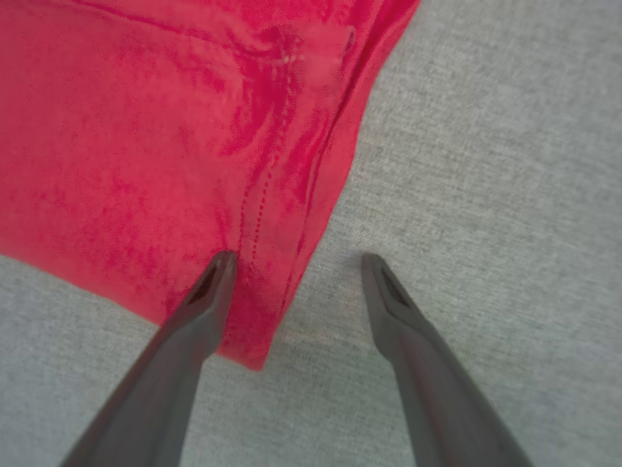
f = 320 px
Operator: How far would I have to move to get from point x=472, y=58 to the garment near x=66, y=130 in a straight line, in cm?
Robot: About 12.7 cm apart.
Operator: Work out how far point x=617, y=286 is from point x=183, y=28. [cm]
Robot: approx 15.1 cm
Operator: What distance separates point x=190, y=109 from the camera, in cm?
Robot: Depth: 9.3 cm.
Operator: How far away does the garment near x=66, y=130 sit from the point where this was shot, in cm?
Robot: Depth: 9.6 cm.
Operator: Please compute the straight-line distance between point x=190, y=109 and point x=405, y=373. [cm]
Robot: approx 9.2 cm
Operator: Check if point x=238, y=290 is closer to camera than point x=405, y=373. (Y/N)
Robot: N
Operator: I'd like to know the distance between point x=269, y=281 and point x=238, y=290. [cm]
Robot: ~1.1 cm
